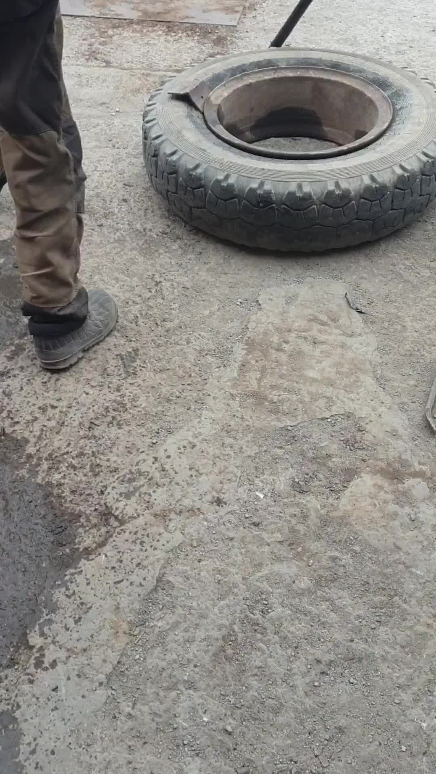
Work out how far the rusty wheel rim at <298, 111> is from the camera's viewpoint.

roughly 304.2 cm

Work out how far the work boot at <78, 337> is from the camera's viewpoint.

roughly 233.0 cm

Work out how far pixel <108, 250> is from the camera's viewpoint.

roughly 264.7 cm

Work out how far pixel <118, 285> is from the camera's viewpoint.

roughly 253.0 cm

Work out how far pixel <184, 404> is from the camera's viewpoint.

roughly 222.0 cm

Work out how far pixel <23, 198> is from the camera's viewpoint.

roughly 212.8 cm

